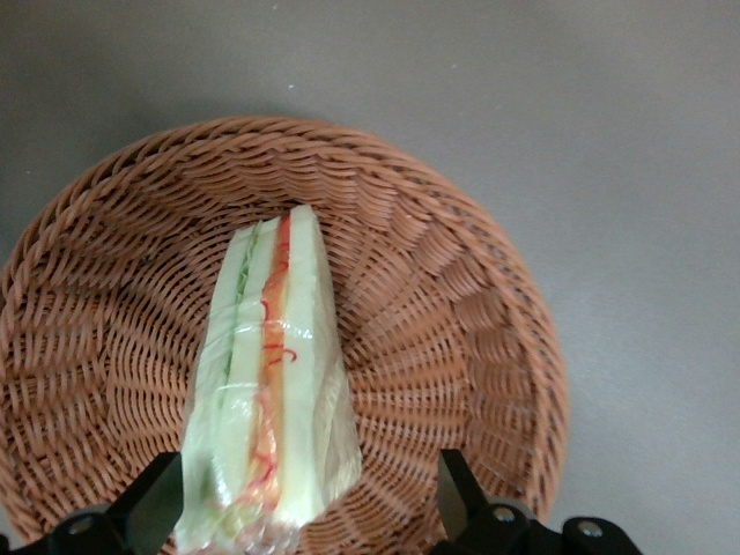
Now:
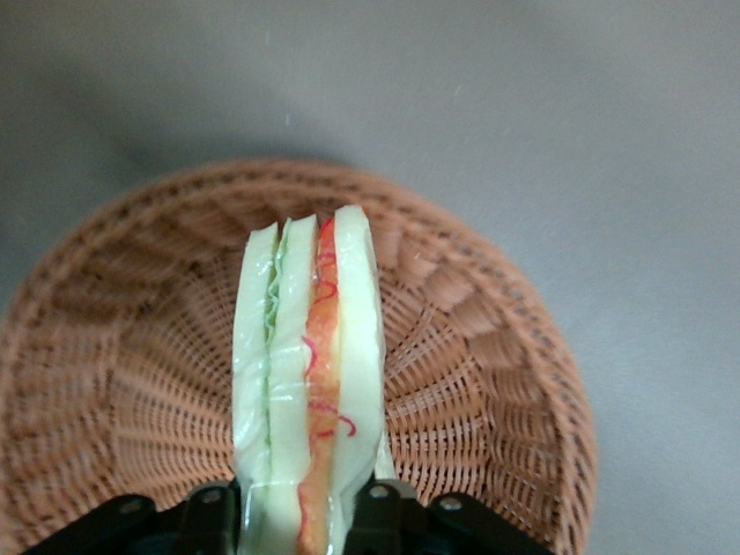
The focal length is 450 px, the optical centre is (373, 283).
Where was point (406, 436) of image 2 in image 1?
[391, 393]
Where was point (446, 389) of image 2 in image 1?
[431, 349]
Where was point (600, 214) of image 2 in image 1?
[583, 190]
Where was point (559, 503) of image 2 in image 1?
[531, 455]
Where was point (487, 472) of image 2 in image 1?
[466, 431]
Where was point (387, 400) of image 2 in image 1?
[374, 357]
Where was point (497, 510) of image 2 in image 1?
[474, 467]
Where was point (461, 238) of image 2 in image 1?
[452, 197]
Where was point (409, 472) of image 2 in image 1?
[393, 428]
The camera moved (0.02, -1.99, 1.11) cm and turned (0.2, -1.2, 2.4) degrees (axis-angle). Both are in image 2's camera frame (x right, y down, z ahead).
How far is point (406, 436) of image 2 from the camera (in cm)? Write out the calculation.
Match in image 1: (391, 393)
Lens distortion: small
With the camera's turn undone = (391, 393) rotated by (-0.2, 1.2, -2.4) degrees = (405, 394)
Shift in y = 394 - 436 = -42 px
Pixels from centre = 394 - 283 = 111 px
Depth = (focal length * move down - pixels from centre * move ahead) / shift = (450 * (-1.99) - 111 * 1.11) / (-42) = (-895.5 - 123.21) / (-42) = -1018.71 / (-42) = 24.3 cm
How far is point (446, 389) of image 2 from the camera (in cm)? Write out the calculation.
Match in image 1: (431, 349)
Lens distortion: small
With the camera's turn undone = (431, 349) rotated by (-0.2, 1.2, -2.4) degrees = (443, 348)
Shift in y = 348 - 389 = -41 px
Pixels from centre = 348 - 283 = 65 px
Depth = (focal length * move down - pixels from centre * move ahead) / shift = (450 * (-1.99) - 65 * 1.11) / (-41) = (-895.5 - 72.15) / (-41) = -967.65 / (-41) = 23.6 cm
